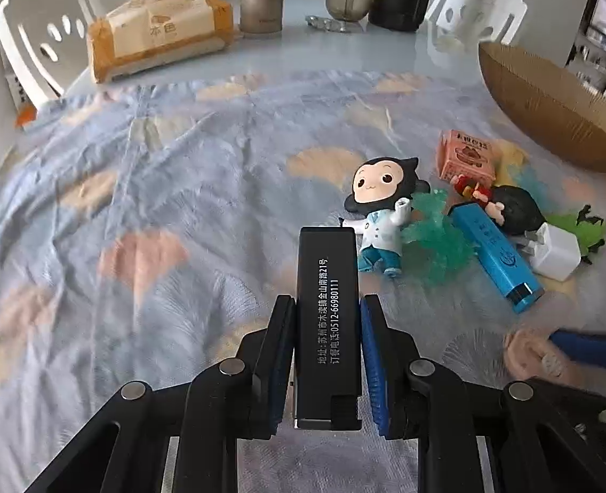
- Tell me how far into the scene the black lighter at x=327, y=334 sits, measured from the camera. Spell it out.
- eleven centimetres
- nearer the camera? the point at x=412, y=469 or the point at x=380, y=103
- the point at x=412, y=469
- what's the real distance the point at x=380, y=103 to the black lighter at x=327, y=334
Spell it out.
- twenty-six centimetres
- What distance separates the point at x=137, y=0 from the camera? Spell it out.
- thirty-one centimetres
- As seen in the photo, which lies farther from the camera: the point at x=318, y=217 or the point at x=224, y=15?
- the point at x=224, y=15
